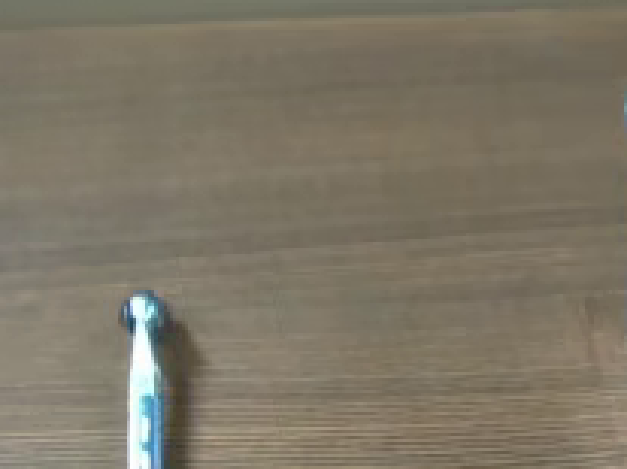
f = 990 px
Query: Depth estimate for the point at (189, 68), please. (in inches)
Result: Looks like 22 inches.
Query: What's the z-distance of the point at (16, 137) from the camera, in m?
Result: Around 0.51 meters.
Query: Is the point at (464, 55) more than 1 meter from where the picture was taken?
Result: No.
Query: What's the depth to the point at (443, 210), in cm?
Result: I'd say 43 centimeters.
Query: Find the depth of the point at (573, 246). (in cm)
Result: It's about 40 centimeters away.
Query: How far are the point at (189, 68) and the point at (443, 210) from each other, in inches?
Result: Somewhere around 8 inches.
